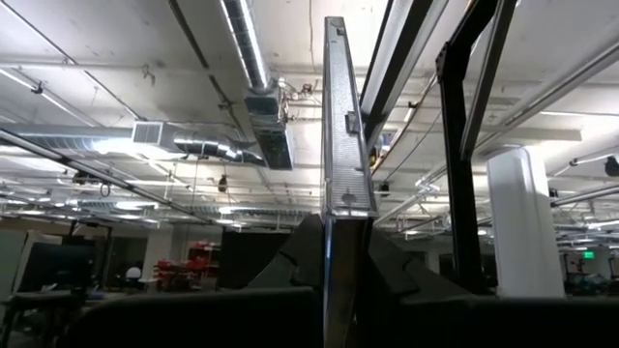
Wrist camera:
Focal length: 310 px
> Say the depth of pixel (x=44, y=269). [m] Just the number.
3.089
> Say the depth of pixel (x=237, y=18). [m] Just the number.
1.891
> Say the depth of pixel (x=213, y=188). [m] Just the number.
5.107
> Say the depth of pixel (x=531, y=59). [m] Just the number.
2.368
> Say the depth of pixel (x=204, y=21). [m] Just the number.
2.242
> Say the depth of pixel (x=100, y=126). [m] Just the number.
3.589
